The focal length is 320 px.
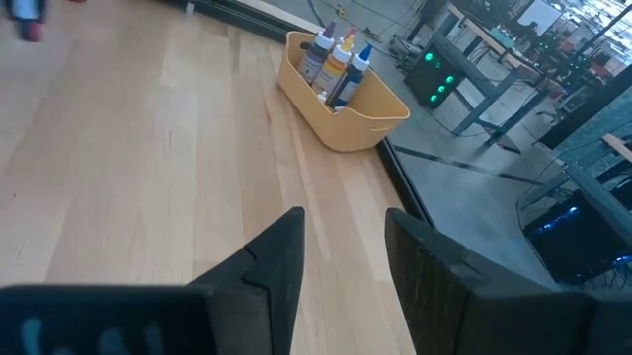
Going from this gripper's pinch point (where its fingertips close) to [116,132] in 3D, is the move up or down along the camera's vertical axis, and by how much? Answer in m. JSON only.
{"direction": "up", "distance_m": 0.060}

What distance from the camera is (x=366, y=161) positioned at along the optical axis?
0.501 metres

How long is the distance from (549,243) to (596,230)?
301mm

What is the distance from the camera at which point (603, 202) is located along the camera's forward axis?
85.37 inches

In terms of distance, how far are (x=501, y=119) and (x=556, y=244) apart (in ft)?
5.422

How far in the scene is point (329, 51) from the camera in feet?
1.639

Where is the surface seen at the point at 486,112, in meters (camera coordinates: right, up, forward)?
(1.888, 0.687, 3.516)

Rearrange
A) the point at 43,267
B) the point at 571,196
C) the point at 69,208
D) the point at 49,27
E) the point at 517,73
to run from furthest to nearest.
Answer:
the point at 517,73, the point at 571,196, the point at 49,27, the point at 69,208, the point at 43,267

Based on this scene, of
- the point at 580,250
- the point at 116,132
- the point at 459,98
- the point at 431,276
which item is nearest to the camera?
the point at 431,276

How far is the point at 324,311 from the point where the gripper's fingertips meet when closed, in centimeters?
21.0

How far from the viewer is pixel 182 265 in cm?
25.7

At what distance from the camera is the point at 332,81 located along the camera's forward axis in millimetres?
502

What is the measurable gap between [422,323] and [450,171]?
283.5 centimetres

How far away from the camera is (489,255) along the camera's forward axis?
2.080 metres

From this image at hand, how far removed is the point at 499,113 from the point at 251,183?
3.853 metres

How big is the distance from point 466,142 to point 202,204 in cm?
348.5

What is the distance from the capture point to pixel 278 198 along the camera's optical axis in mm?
359

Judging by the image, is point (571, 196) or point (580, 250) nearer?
point (580, 250)

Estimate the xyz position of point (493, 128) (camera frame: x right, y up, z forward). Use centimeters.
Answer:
(192.8, 50.3, 345.0)

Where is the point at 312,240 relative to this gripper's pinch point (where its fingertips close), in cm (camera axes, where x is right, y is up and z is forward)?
(-1.4, -5.1, 23.2)

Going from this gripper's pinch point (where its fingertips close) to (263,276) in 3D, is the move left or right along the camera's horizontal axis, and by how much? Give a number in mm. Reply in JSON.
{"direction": "left", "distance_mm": 21}

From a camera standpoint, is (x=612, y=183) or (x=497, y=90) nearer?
(x=612, y=183)

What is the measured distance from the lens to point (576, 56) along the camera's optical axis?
10.975 feet

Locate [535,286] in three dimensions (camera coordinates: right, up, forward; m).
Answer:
(0.043, -0.022, 0.061)

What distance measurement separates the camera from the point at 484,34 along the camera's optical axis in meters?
3.081

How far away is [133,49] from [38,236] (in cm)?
28.6

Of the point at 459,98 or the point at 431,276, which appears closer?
the point at 431,276
